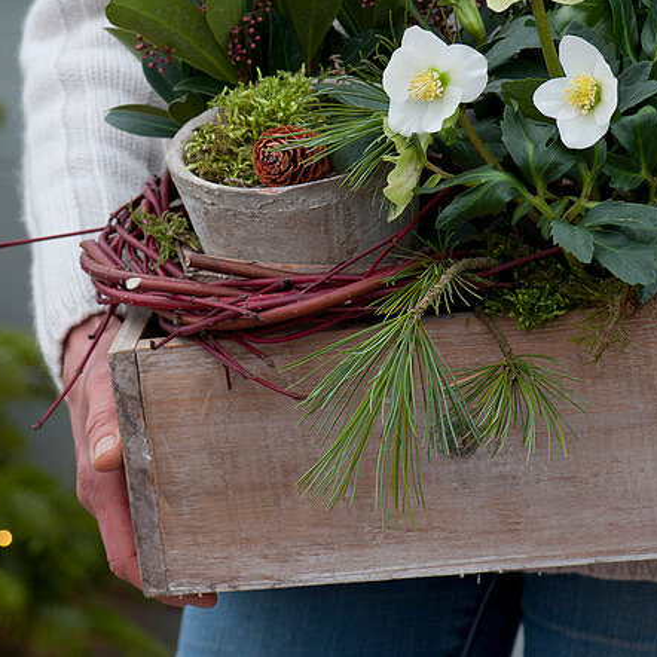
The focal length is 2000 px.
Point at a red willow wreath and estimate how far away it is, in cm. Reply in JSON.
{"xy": [234, 287], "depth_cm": 91.8}
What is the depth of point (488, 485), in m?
0.964
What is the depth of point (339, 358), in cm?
92.8
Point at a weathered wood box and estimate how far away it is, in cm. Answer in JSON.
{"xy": [503, 509], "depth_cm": 96.6}
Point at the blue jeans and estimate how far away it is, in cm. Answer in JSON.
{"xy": [531, 608], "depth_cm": 118.7}
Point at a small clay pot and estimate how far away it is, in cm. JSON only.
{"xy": [280, 216], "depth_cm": 90.9}
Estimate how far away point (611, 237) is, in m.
0.875
